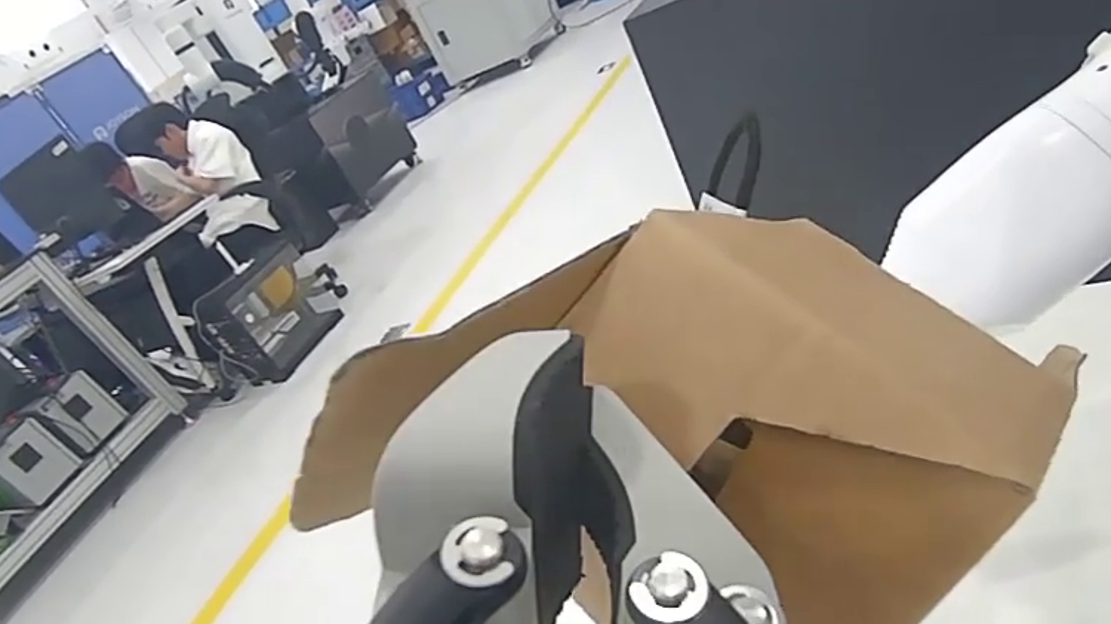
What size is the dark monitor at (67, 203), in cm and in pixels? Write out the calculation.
True size ≈ 36.8 cm
Opposite edges: (27, 157), (94, 235)
Size in the image = √((94 - 27)² + (235 - 157)²) = 103 px
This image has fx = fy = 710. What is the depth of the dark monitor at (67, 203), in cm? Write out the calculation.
Distance from the camera = focal length · true size / size in the image = 710 · 36.8 / 103 = 253.7 cm
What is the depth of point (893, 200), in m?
1.13
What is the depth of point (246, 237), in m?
3.23
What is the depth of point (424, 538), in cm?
9.9
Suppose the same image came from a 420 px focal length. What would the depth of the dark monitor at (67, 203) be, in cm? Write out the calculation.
Distance from the camera = focal length · true size / size in the image = 420 · 36.8 / 103 = 150.1 cm
